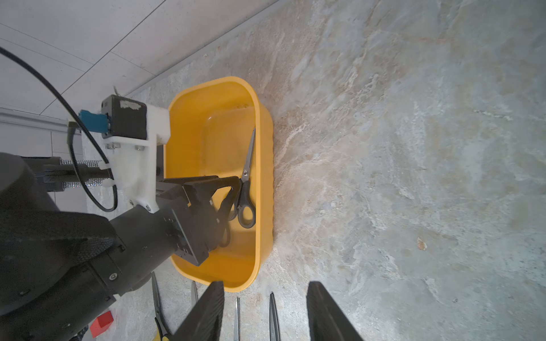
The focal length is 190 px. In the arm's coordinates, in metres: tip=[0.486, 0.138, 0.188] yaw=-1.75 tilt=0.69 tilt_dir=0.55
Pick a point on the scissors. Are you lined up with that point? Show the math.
Scissors: at (243, 201)
Where the gripper would land, going straight down: (330, 226)
Error right in the image ≈ -0.121 m
Error up in the image ≈ 0.026 m
Image right, in the arm's axes = (cos(yaw), sin(yaw)) = (cos(-1.75), sin(-1.75)) = (-0.178, -0.984)
Image up, in the arm's axes = (-sin(yaw), cos(yaw)) = (0.984, -0.178)
Move = error right × image right + error up × image up = -0.121 × (-0.178, -0.984) + 0.026 × (0.984, -0.178) = (0.047, 0.114) m
Goal = tip + move = (0.486, 0.138) + (0.047, 0.114) = (0.533, 0.252) m
Length of the move = √(0.047² + 0.114²) = 0.123 m
Lined up (within 0.02 m)? 0.123 ≥ 0.02, so no
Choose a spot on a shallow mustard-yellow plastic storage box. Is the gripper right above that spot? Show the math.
Shallow mustard-yellow plastic storage box: at (217, 110)
Where the gripper would land, going straight down: (330, 226)
Error right in the image ≈ -0.175 m
Error up in the image ≈ 0.163 m
Image right, in the arm's axes = (cos(yaw), sin(yaw)) = (cos(-1.75), sin(-1.75)) = (-0.178, -0.984)
Image up, in the arm's axes = (-sin(yaw), cos(yaw)) = (0.984, -0.178)
Move = error right × image right + error up × image up = -0.175 × (-0.178, -0.984) + 0.163 × (0.984, -0.178) = (0.192, 0.143) m
Goal = tip + move = (0.486, 0.138) + (0.192, 0.143) = (0.678, 0.281) m
Length of the move = √(0.192² + 0.143²) = 0.239 m
Lined up (within 0.02 m)? 0.239 ≥ 0.02, so no
